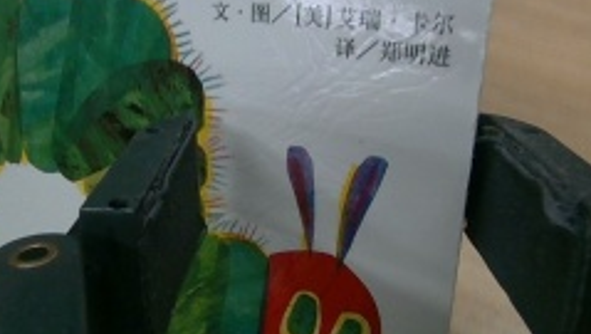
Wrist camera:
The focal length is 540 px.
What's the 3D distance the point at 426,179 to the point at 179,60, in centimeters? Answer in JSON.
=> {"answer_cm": 4.9}
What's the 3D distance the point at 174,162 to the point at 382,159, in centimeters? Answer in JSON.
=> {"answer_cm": 3.4}
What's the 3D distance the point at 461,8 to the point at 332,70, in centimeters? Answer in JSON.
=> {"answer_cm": 2.3}
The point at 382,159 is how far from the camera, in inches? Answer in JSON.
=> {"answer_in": 3.6}
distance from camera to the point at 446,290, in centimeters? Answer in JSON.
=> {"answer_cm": 9.4}
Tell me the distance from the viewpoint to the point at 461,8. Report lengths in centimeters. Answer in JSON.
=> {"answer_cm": 8.2}
